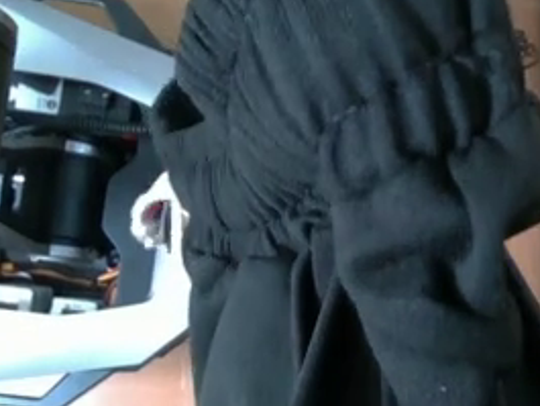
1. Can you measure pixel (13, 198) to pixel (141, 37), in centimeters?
About 29.8 centimeters
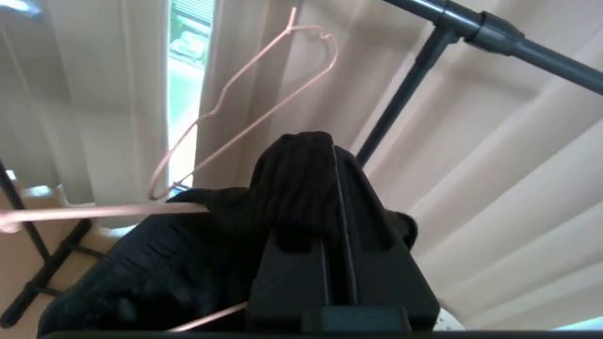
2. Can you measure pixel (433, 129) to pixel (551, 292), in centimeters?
About 80.2 centimeters
